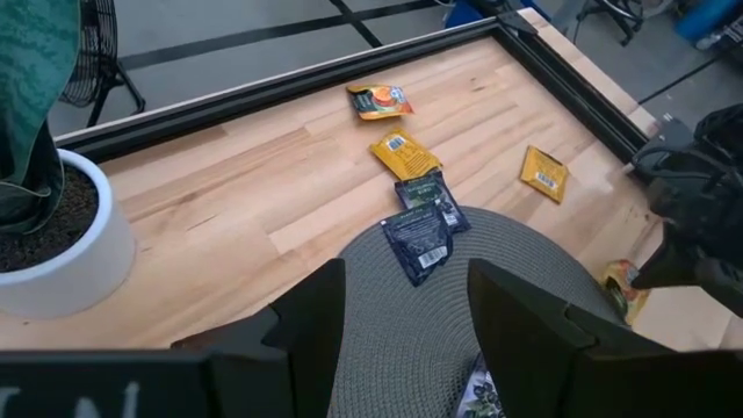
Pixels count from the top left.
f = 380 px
lateral gap from the fingertips to the green plant at (x=40, y=22)	left by 15.2cm
the white pot at (x=52, y=289) separation from fingertips	24.1cm
the green plant at (x=40, y=22) observed depth	15.8cm
L/R of the dark sachet at (x=416, y=230) w.r.t. gripper	right
required vertical gripper shift to the green plant at (x=40, y=22), wrist frame	up by 7.7cm
fingers to the dark sachet at (x=416, y=230) forward along the gripper's axis	25.1cm
